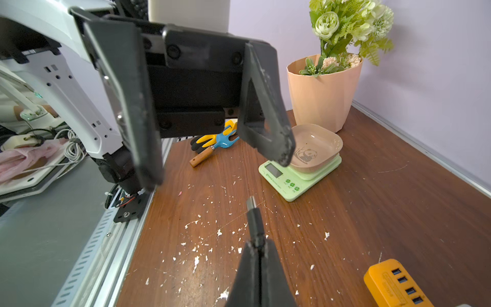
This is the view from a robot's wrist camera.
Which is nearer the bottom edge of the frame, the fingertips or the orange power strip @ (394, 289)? The orange power strip @ (394, 289).
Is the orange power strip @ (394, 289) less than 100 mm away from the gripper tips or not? No.
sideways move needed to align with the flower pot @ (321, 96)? Right: 168 mm.
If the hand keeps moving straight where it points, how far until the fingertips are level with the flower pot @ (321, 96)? Approx. 395 mm.
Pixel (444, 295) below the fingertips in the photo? Yes.
